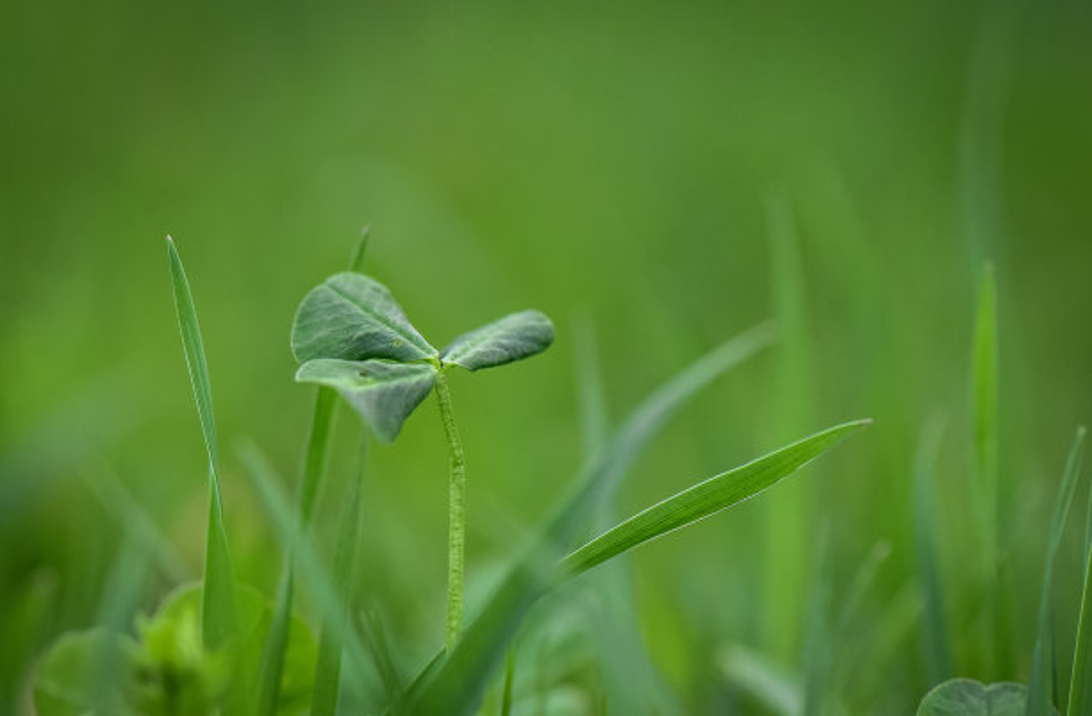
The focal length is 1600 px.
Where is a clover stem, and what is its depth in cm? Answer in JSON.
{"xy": [454, 513], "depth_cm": 20.6}
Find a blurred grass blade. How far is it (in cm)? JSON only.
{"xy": [204, 404], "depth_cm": 21.2}
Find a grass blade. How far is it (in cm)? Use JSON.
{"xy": [987, 479], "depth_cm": 26.6}
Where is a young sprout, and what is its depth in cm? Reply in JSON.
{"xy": [404, 375], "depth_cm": 20.4}
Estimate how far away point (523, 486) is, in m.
0.414
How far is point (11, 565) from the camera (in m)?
0.331
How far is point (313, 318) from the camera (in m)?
0.213
